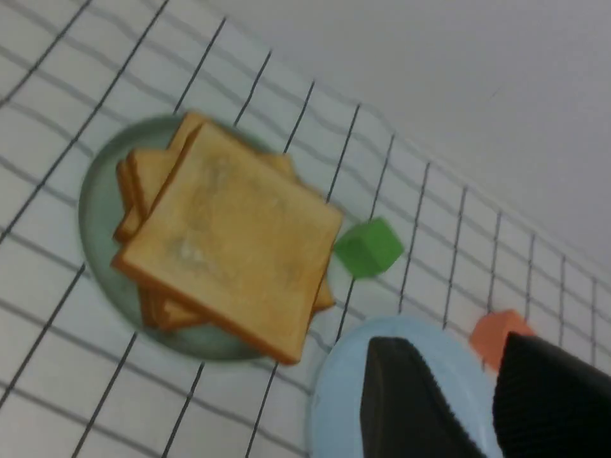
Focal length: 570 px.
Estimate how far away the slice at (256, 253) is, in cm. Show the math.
True span ≈ 10.9 cm
Opposite edges: (160, 193), (317, 292)
Apparent span = √((317 − 160)² + (292 − 193)²) = 186 px
Distance from the camera = focal length × true span ÷ apparent span = 570 × 10.9 ÷ 186 = 33.4 cm
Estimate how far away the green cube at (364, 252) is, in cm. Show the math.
True span ≈ 4.4 cm
Opposite edges: (345, 266), (393, 232)
Apparent span = √((393 − 345)² + (266 − 232)²) = 59 px
Distance from the camera = focal length × true span ÷ apparent span = 570 × 4.4 ÷ 59 = 42.5 cm
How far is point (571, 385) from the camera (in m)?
0.097
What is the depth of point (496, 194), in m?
0.572
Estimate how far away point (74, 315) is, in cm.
33.1
